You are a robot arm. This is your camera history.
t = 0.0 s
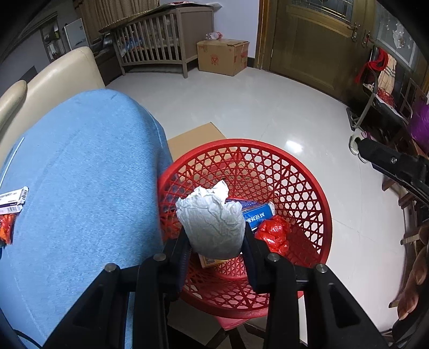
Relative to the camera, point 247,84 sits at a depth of 4.7 ft.
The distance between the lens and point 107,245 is 0.4 ft.
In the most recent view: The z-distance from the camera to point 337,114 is 4.0 ft.
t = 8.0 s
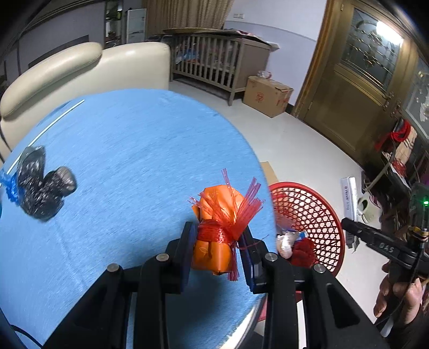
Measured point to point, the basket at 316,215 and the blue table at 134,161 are 1.4 ft apart.
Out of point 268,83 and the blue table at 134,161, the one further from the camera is point 268,83.
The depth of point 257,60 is 5.0 ft.
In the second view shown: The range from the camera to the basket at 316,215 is 1.2 ft.
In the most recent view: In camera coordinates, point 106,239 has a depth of 0.6 ft.
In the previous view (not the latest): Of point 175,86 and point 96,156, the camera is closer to point 96,156.
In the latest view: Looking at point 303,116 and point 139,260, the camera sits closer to point 139,260.
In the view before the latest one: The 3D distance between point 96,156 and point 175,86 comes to 5.2 ft.
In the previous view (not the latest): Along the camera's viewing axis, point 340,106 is 4.3 ft out.
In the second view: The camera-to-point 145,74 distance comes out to 2.0 ft.
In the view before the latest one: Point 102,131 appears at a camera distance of 0.7 ft.
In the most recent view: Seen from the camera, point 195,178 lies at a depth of 0.8 ft.
